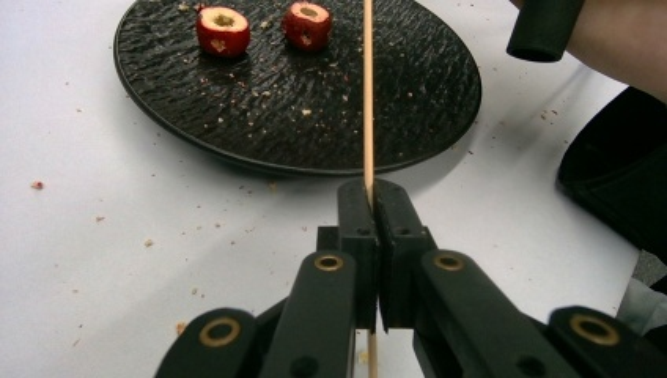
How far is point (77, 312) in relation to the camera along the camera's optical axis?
0.117 meters

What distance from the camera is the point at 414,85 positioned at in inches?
8.27

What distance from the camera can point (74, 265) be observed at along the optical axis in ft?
0.415

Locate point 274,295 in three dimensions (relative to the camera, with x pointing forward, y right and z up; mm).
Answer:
(132, -23, -41)

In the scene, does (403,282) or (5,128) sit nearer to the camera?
(403,282)

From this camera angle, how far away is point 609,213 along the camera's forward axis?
0.174m

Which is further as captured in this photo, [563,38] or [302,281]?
[563,38]

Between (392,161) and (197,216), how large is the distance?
8.9 cm

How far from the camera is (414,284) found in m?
0.075

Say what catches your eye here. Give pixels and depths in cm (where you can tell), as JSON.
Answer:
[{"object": "plate", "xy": [409, 95], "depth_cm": 20.2}, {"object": "thin wooden skewer", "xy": [367, 95]}]

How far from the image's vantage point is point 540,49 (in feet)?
0.480

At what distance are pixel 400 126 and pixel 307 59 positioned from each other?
7.8cm

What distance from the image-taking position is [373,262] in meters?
0.079

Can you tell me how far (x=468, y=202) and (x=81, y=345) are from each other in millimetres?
171

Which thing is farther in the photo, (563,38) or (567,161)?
(567,161)

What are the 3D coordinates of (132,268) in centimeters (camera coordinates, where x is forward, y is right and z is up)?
(12.9, -7.7, -3.0)

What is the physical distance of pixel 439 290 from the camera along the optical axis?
0.205 feet

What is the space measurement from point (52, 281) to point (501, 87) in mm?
276
